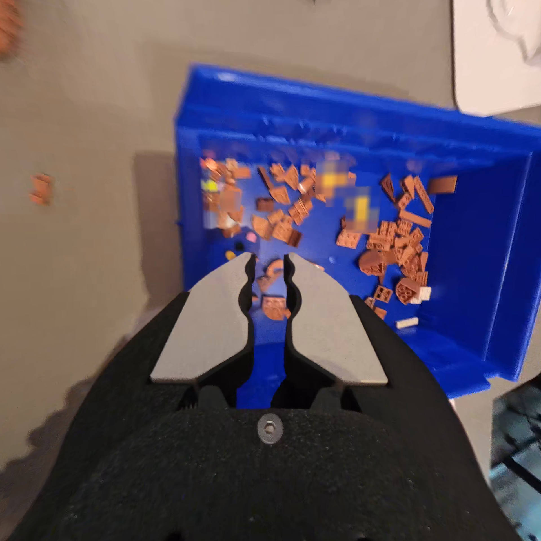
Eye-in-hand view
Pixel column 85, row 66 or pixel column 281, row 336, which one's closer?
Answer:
Pixel column 85, row 66.
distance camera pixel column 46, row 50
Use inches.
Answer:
About 6.3 inches.
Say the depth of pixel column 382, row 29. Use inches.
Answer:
About 8.6 inches.
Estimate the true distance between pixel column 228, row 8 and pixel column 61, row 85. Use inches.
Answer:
About 5.6 inches.
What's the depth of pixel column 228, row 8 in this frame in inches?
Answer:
About 7.2 inches.
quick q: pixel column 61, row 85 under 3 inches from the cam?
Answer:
Nope.
